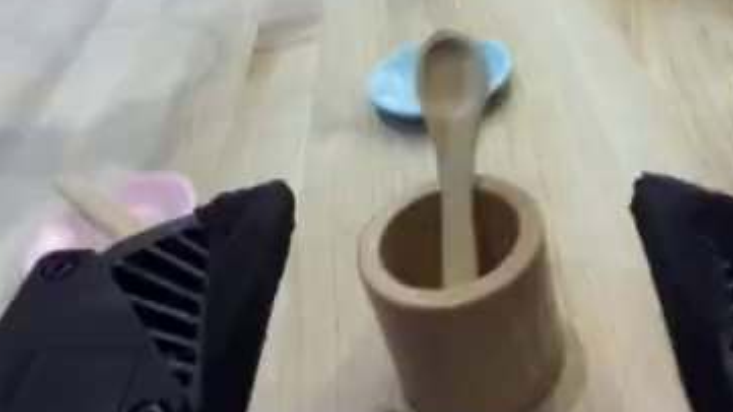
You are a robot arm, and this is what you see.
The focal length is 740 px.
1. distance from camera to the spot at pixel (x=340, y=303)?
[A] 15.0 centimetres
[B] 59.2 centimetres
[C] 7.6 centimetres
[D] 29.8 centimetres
[D]
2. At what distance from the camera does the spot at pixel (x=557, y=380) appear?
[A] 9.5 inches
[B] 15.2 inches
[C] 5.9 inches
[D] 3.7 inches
[A]
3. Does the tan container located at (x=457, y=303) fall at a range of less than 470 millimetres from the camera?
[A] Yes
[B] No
[A]
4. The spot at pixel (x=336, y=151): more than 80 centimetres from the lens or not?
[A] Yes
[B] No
[B]
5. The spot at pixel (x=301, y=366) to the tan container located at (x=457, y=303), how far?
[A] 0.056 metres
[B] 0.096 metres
[B]
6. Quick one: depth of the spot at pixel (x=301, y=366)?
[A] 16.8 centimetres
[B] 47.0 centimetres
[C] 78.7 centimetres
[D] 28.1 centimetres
[D]
